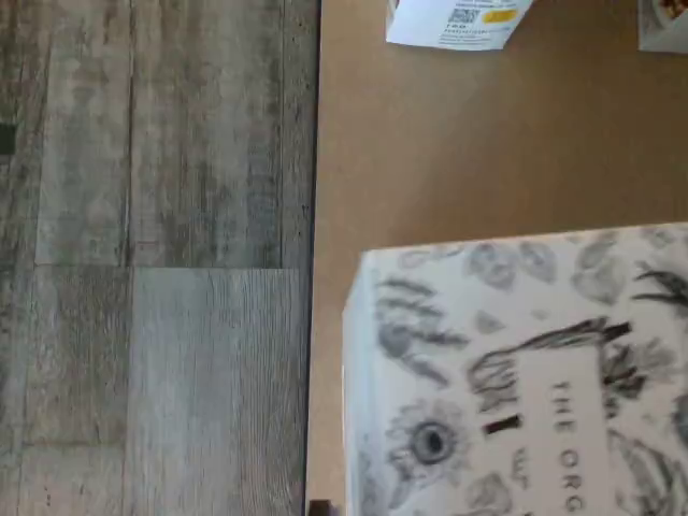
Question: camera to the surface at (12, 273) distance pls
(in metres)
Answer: about 0.359 metres

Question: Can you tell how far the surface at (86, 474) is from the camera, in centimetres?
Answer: about 34.9 centimetres

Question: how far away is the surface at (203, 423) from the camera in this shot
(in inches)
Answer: about 14.1 inches

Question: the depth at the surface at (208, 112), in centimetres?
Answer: about 38.1 centimetres

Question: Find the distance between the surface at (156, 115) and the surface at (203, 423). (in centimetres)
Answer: about 17.8 centimetres

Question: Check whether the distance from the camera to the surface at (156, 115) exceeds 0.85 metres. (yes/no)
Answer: no

